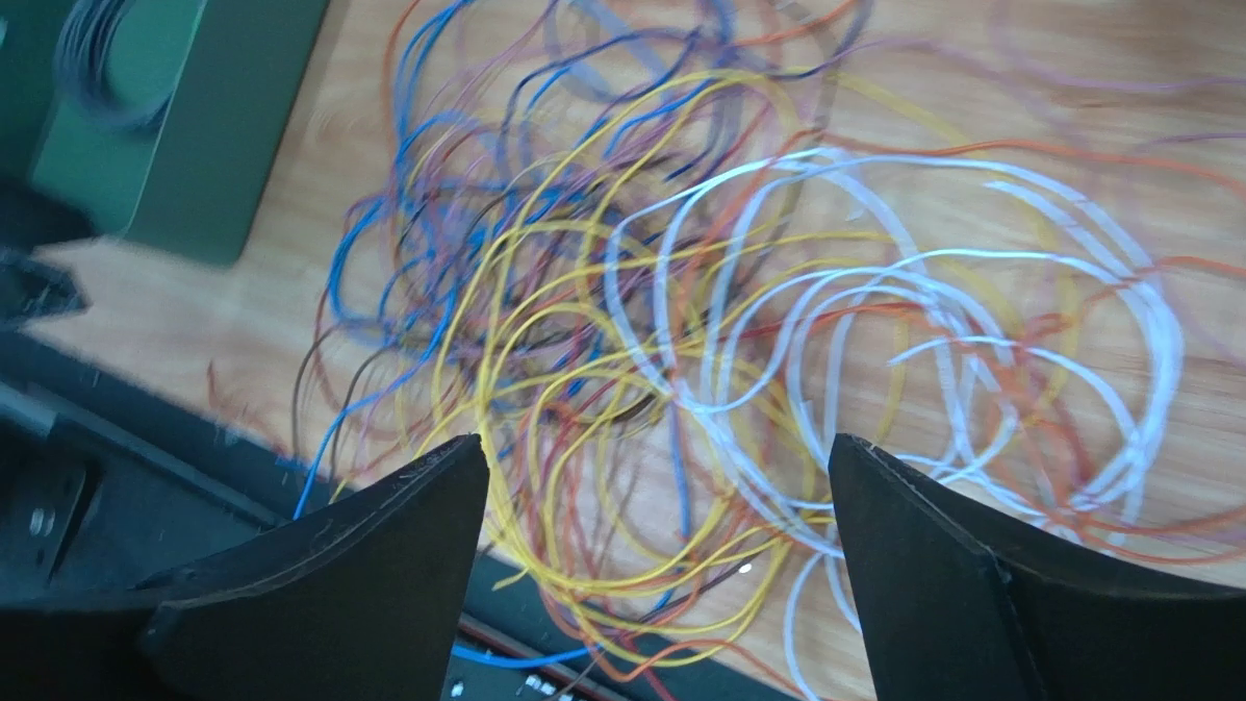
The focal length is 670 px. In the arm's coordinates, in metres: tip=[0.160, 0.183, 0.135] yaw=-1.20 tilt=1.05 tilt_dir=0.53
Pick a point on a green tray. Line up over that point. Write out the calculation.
Green tray: at (163, 185)
Going straight down, the gripper lands at: (741, 460)
Offset right in the image ≈ -0.260 m
Offset up in the image ≈ 0.127 m
Image right, in the arm's axes = (cos(yaw), sin(yaw)) = (cos(-1.20), sin(-1.20)) = (0.362, -0.932)
Image up, in the arm's axes = (-sin(yaw), cos(yaw)) = (0.932, 0.362)
Move = offset right × image right + offset up × image up = -0.260 × (0.362, -0.932) + 0.127 × (0.932, 0.362) = (0.024, 0.288) m
New position = tip + move = (0.160, 0.183) + (0.024, 0.288) = (0.184, 0.471) m
Distance to move = √(0.024² + 0.288²) = 0.289 m
Already lined up (within 0.02 m)? 0.289 ≥ 0.02, so no
